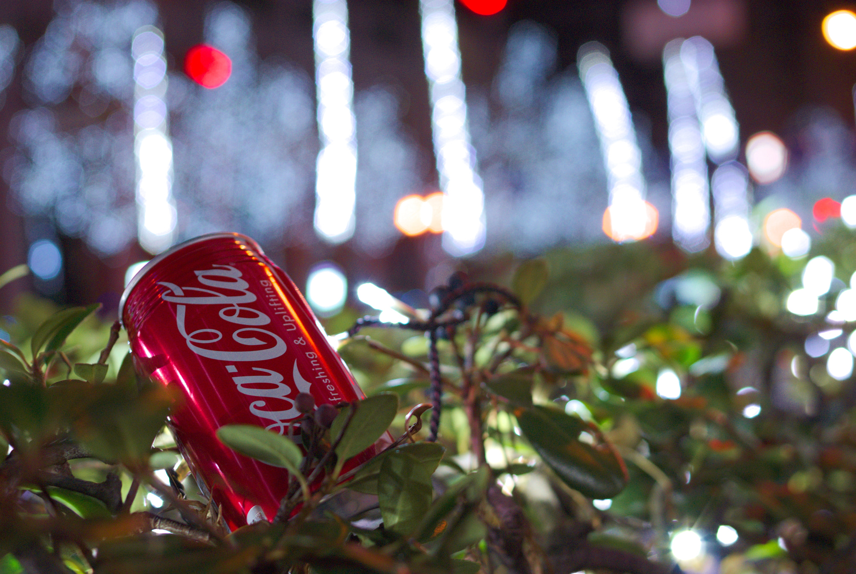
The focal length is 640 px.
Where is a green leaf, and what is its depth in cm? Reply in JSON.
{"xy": [571, 452], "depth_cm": 27.0}
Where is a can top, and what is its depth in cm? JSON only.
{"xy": [167, 254], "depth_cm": 26.9}
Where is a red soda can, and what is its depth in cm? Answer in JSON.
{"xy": [232, 361], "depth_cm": 24.2}
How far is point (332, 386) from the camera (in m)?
0.249
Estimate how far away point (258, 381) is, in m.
0.239
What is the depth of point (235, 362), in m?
0.242
